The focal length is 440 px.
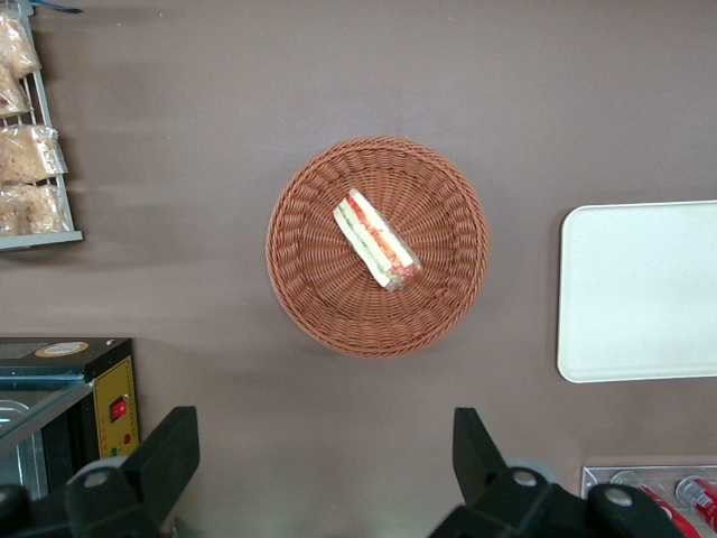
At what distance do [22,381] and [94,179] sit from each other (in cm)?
27.6

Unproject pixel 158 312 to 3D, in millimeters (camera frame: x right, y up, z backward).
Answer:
(-297, -54, -634)

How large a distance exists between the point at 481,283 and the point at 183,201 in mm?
426

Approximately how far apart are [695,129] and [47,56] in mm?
889

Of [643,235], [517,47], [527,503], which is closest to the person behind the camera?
[527,503]

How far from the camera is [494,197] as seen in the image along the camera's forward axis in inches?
24.18

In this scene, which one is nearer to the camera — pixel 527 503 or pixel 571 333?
pixel 527 503

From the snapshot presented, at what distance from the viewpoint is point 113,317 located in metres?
0.63

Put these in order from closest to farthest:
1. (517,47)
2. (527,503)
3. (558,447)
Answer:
(527,503)
(517,47)
(558,447)

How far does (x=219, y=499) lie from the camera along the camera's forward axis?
2.234ft

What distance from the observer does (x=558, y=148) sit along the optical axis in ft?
1.98

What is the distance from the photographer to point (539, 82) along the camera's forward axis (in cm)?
59.0

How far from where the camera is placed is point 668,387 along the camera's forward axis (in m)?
0.66

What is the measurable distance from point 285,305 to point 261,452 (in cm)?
25.4

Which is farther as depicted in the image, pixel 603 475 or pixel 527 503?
pixel 603 475

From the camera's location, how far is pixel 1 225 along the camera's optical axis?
552mm

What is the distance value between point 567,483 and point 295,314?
0.51 metres

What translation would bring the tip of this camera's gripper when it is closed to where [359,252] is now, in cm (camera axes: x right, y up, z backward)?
(0.9, 7.9, -36.9)

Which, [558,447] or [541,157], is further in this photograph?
[558,447]

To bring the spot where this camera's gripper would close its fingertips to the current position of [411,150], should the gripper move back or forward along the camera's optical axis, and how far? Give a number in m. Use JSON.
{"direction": "forward", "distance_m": 0.384}

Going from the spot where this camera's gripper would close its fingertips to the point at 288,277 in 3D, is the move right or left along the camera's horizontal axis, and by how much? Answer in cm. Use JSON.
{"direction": "left", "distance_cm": 8.7}

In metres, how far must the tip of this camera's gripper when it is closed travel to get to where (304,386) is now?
0.51

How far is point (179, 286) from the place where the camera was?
628mm

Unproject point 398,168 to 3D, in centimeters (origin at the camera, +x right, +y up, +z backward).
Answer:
(4.9, 14.3, -58.7)

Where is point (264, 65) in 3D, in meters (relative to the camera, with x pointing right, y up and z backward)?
(-0.130, 0.282, -0.583)

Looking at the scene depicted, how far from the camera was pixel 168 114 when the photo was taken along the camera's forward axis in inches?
23.28

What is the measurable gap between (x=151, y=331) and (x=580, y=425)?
2.189 ft
